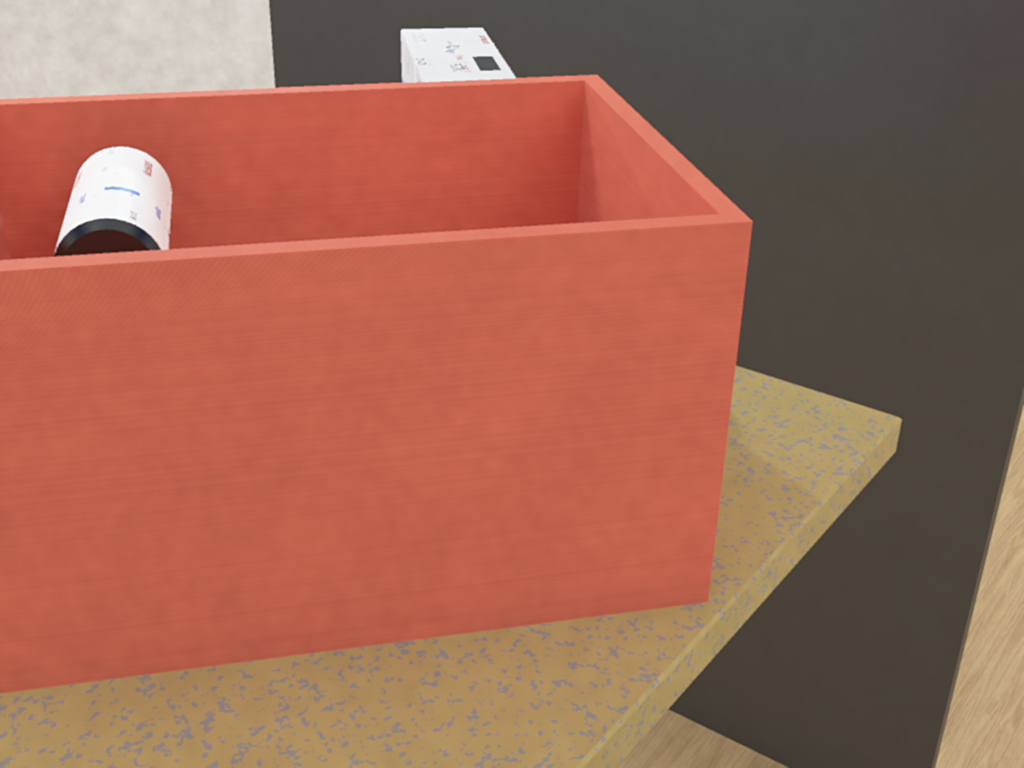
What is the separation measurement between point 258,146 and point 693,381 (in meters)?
0.319

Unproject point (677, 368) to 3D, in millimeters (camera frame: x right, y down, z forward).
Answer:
(80, -7, 609)

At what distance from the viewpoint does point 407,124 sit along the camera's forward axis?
0.779 m

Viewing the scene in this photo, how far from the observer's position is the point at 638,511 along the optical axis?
0.645m

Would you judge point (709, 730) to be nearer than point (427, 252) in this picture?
No

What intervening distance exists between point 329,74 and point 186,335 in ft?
3.429

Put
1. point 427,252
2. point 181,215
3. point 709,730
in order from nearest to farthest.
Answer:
point 427,252, point 181,215, point 709,730

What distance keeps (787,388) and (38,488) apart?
0.531 m

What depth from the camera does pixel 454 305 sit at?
56.7 centimetres

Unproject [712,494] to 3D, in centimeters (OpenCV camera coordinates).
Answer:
(10.3, 5.7, 65.0)

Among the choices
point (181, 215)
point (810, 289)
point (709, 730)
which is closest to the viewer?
point (181, 215)

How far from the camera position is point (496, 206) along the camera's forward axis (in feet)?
2.682

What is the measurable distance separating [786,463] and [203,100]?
426 millimetres

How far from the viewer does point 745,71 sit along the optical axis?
1.204 m

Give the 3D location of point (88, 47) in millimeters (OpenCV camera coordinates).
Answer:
(-1171, -930, 3483)

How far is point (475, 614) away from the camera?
654mm

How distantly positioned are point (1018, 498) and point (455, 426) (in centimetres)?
168.1

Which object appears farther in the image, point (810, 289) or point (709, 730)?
point (709, 730)

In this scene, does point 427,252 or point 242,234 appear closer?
point 427,252

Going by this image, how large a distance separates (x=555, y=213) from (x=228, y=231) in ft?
0.691

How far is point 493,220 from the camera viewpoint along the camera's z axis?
0.822 m

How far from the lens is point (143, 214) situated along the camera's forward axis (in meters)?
0.628

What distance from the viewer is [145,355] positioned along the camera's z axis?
546 mm
